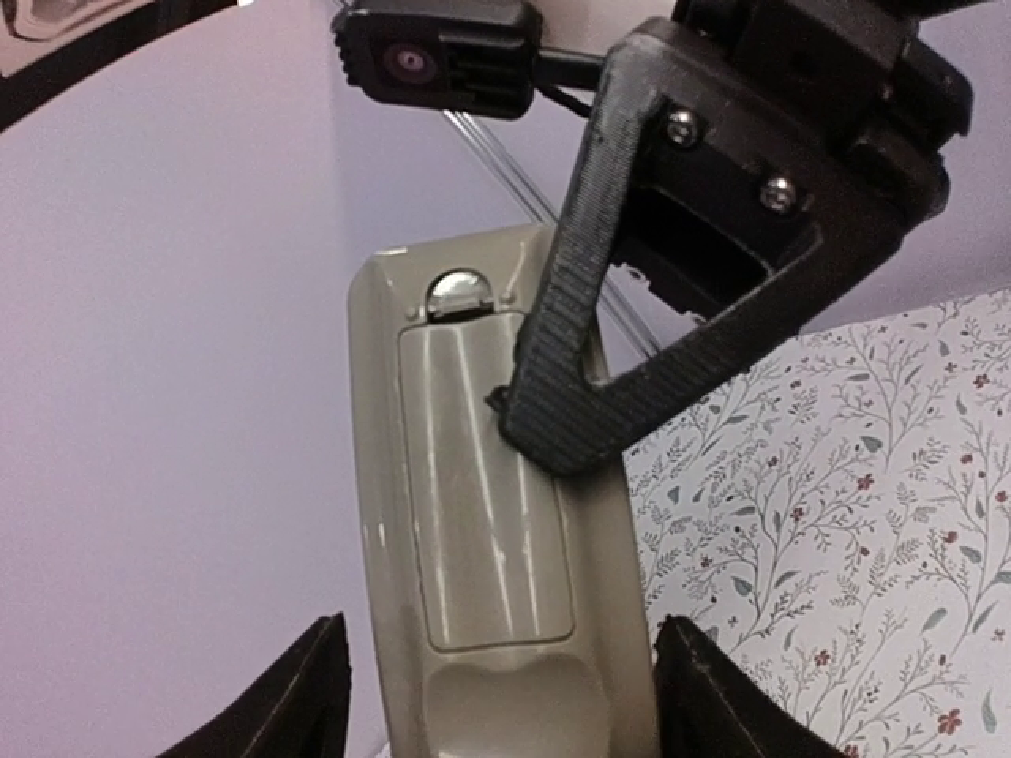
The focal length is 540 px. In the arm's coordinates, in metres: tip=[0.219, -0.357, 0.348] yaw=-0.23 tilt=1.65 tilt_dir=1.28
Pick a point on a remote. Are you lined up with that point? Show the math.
Remote: pixel (474, 537)
Going straight down, the gripper lands at: (502, 645)
Error right in the image ≈ 0.015 m, ignoring height (the point only appears left of the landing spot because of the viewpoint)
Error up in the image ≈ -0.005 m, ignoring height (the point only appears above the landing spot because of the viewpoint)
Image right, in the arm's axes = (cos(yaw), sin(yaw)) = (cos(-0.23), sin(-0.23)) = (0.974, -0.228)
Image up, in the arm's axes = (-sin(yaw), cos(yaw)) = (0.228, 0.974)
Move = error right × image right + error up × image up = 0.015 × (0.974, -0.228) + (-0.005) × (0.228, 0.974) = (0.013, -0.008) m
Target = tip + move = (0.219, -0.357) + (0.013, -0.008) = (0.232, -0.365) m
Length of the move = √(0.013² + (-0.008)²) = 0.015 m
Lined up (within 0.02 m)? 0.015 < 0.02, so yes
